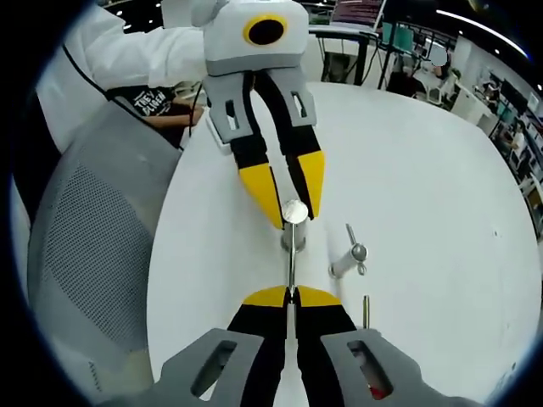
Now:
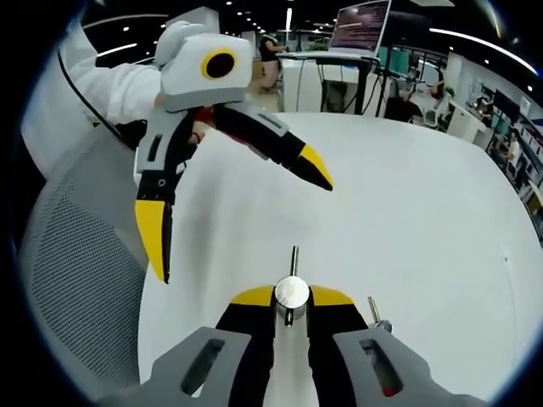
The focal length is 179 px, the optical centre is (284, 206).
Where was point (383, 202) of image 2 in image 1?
[373, 160]
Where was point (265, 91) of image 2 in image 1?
hidden
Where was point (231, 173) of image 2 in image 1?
hidden
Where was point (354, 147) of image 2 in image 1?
[349, 113]
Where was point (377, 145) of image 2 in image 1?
[372, 112]
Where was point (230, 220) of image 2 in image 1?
[236, 172]
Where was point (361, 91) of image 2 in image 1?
[361, 63]
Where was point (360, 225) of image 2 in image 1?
[350, 177]
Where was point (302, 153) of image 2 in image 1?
moved
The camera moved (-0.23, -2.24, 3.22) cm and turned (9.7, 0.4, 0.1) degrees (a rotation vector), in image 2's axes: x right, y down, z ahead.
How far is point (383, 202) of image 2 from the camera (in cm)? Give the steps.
Same point in image 1: (373, 160)
Lens distortion: too large to triangulate
Depth by eye: about 21.8 cm
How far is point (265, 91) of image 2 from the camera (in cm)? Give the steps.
Same point in image 1: hidden, so can't triangulate
Depth by eye: about 323.6 cm
